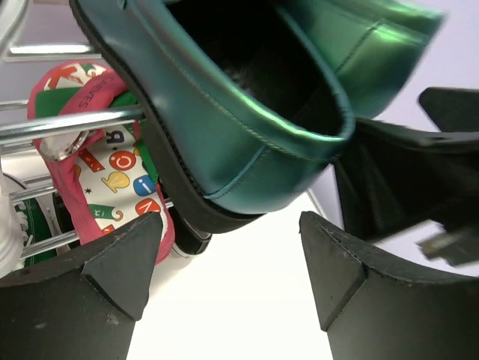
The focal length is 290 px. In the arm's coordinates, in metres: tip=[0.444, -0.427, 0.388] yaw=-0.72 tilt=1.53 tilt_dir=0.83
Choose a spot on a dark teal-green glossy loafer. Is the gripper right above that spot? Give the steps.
Dark teal-green glossy loafer: pixel (266, 129)
Going straight down, the gripper lands at: (230, 216)
Error right in the image ~ -0.007 m, ignoring height (the point only appears right of the landing spot because of the viewpoint)
Error up in the image ~ 0.005 m
Image right, in the arm's axes = (cos(yaw), sin(yaw)) = (cos(-0.72), sin(-0.72)) = (0.752, -0.659)
Image up, in the arm's axes = (-sin(yaw), cos(yaw)) = (0.659, 0.752)
Move = error right * image right + error up * image up = -0.007 * (0.752, -0.659) + 0.005 * (0.659, 0.752) = (-0.002, 0.008) m
Target = tip + move = (0.444, -0.427) + (-0.002, 0.008) = (0.442, -0.419) m
Distance to move = sqrt((-0.002)**2 + 0.008**2) = 0.008 m
Lined up (within 0.02 m)? 0.008 < 0.02, so yes
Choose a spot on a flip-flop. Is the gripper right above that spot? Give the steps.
Flip-flop: pixel (103, 183)
Going straight down, the gripper lands at: (230, 216)
Error right in the image ~ -0.075 m
Error up in the image ~ 0.084 m
Image right, in the arm's axes = (cos(yaw), sin(yaw)) = (cos(-0.72), sin(-0.72)) = (0.752, -0.659)
Image up, in the arm's axes = (-sin(yaw), cos(yaw)) = (0.659, 0.752)
Move = error right * image right + error up * image up = -0.075 * (0.752, -0.659) + 0.084 * (0.659, 0.752) = (-0.001, 0.113) m
Target = tip + move = (0.444, -0.427) + (-0.001, 0.113) = (0.443, -0.314) m
Distance to move = sqrt((-0.001)**2 + 0.113**2) = 0.113 m
Lined up (within 0.02 m)? 0.113 >= 0.02, so no
